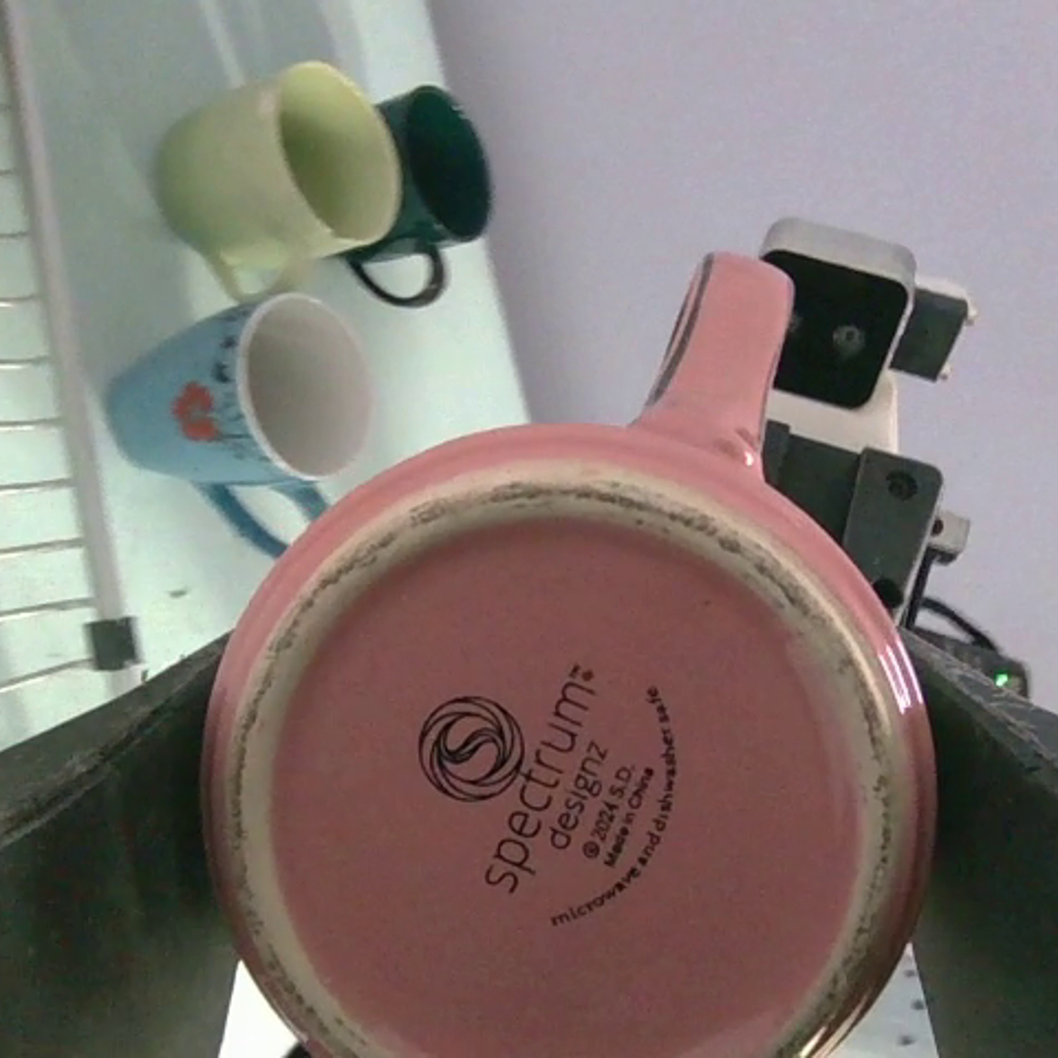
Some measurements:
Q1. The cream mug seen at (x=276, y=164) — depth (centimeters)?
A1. Close to 43.0 cm.

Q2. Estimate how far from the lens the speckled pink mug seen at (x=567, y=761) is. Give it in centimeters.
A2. The speckled pink mug seen at (x=567, y=761) sits about 10.2 cm away.

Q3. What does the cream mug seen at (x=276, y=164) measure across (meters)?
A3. 0.118 m

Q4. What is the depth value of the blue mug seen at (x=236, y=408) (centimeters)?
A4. It's roughly 38.2 cm from the lens.

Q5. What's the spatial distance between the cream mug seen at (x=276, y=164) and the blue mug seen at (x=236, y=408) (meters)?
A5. About 0.128 m, straight-line.

